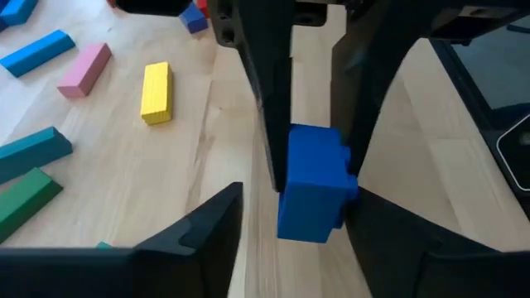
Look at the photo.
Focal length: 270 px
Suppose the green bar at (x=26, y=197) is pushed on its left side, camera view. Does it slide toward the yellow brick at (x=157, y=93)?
yes
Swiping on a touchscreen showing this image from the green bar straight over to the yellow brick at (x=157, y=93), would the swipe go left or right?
right
